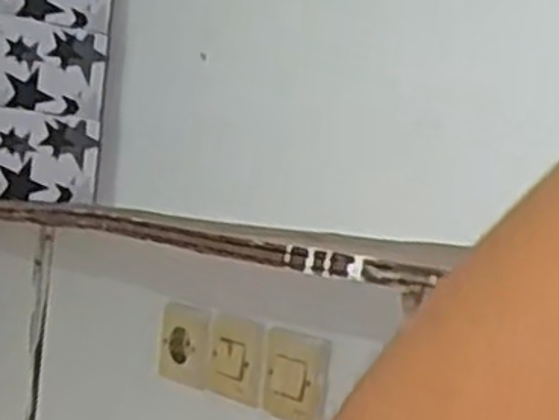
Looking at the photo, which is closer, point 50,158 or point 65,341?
point 50,158

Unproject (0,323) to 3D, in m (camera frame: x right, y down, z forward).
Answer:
(-0.414, 0.169, 1.425)

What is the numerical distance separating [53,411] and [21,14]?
0.557m

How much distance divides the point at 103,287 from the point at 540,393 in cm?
123.3

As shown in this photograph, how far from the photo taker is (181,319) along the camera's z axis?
3.467 ft

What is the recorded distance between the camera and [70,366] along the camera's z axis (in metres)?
1.342

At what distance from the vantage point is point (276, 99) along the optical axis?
1404mm

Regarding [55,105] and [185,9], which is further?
[185,9]

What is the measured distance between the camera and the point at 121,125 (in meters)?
1.204

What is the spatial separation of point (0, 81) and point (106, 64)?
0.474 feet

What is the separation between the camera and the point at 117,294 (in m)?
1.363

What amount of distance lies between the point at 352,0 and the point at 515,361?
1.331m

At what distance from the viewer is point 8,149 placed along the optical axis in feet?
3.558

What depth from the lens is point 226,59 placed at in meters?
1.359

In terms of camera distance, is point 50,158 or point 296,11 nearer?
point 50,158

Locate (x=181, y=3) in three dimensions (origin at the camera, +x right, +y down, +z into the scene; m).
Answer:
(-0.133, -0.278, 1.298)

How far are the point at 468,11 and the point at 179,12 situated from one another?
0.469m

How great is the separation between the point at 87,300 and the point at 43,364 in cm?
10.4

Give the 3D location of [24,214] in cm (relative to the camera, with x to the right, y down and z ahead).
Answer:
(-15.9, 0.3, 59.9)

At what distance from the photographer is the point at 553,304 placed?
154mm

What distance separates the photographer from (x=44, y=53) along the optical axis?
112.3 centimetres
